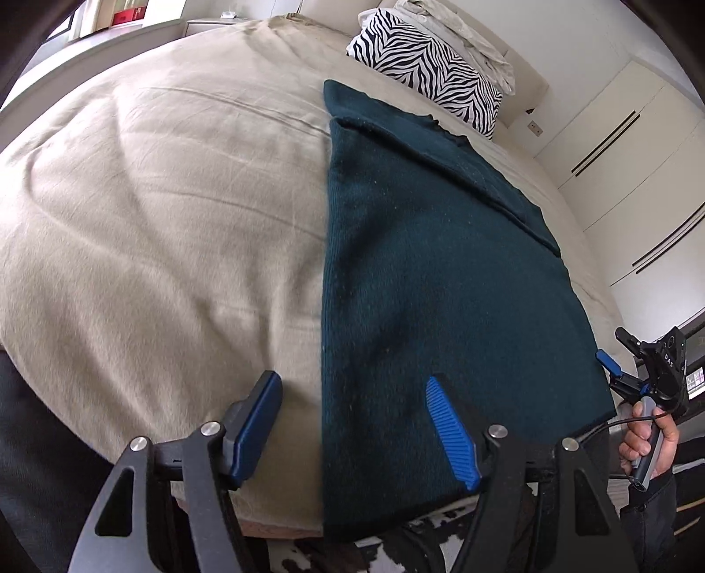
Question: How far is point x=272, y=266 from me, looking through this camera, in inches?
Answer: 5.3 inches

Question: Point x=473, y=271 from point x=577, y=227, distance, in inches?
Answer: 42.9 inches

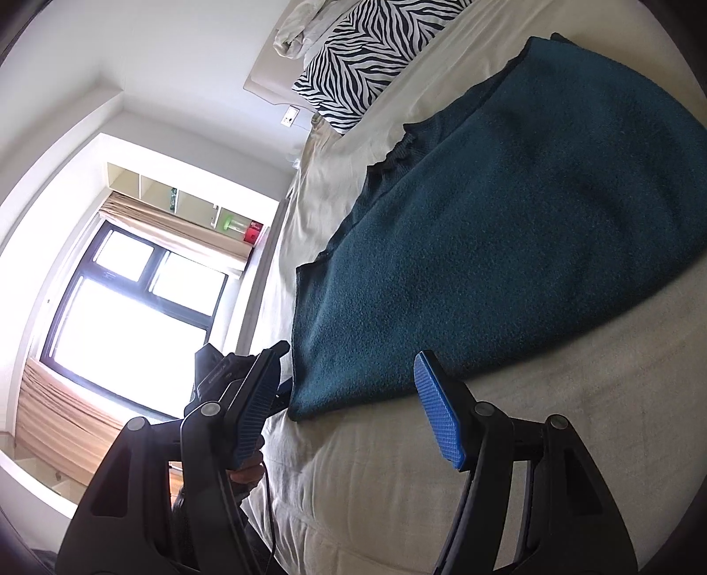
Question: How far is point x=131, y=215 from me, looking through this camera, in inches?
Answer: 75.4 inches

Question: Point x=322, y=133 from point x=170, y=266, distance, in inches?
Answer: 78.0 inches

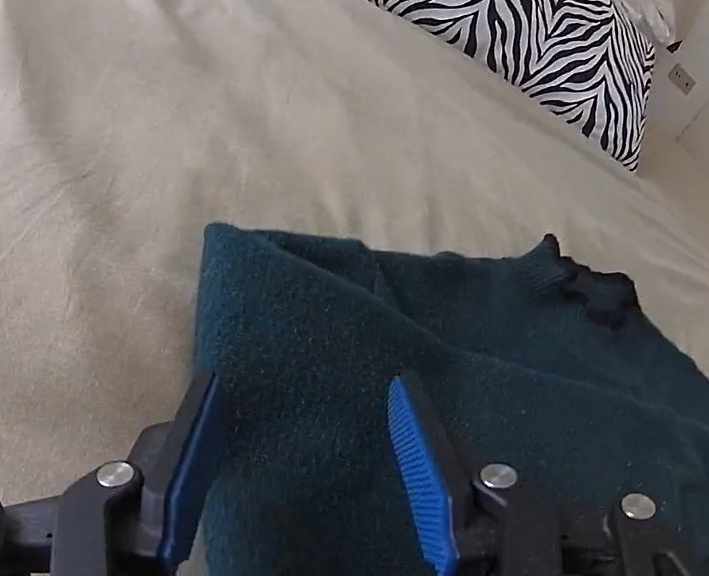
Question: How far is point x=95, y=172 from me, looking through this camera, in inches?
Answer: 6.8 inches

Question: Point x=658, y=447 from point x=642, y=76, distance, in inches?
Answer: 28.0 inches

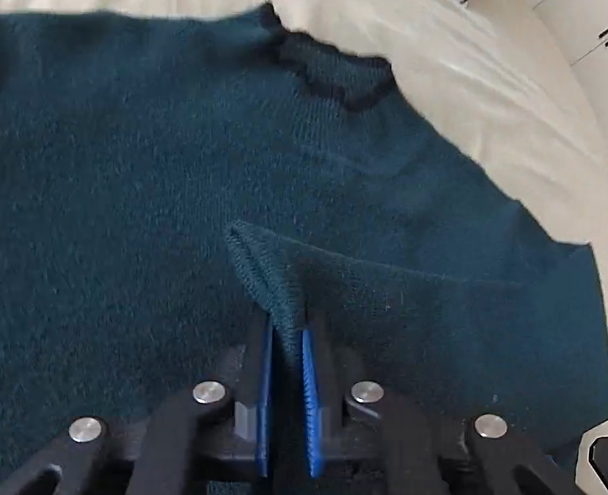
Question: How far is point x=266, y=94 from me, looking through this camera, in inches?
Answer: 8.7 inches

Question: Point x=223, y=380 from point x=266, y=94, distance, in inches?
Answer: 6.9 inches

